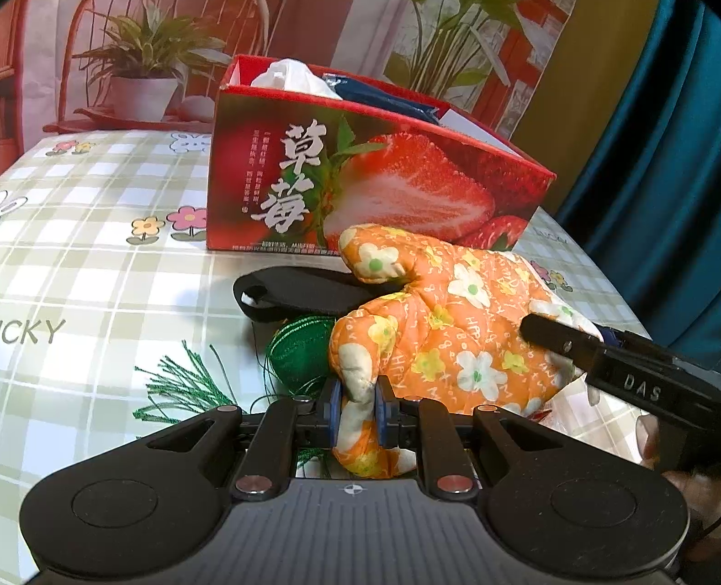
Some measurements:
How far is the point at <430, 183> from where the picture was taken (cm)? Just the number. 24.6
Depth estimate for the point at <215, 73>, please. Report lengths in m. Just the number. 0.440
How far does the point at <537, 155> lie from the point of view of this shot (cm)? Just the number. 63.2
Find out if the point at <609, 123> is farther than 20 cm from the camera Yes.
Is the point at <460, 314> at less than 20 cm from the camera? Yes.
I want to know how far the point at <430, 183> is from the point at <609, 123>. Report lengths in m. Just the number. 0.694
